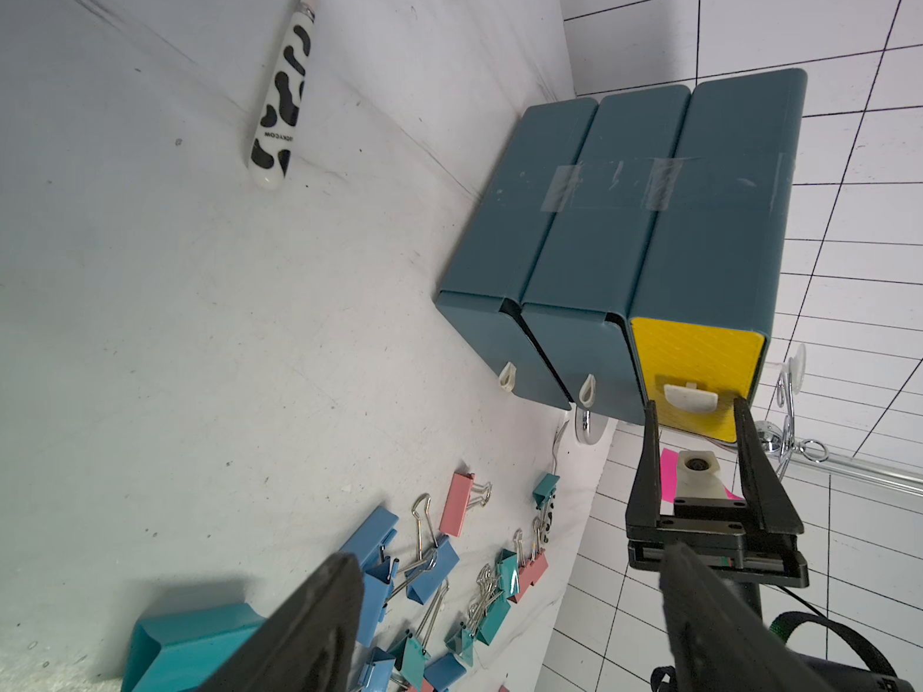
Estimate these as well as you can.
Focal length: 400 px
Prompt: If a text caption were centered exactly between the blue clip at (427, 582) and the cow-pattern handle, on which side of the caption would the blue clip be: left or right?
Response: right

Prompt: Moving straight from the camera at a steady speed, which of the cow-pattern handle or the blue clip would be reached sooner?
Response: the cow-pattern handle

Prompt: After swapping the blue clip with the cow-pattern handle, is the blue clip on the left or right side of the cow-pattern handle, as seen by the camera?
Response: left

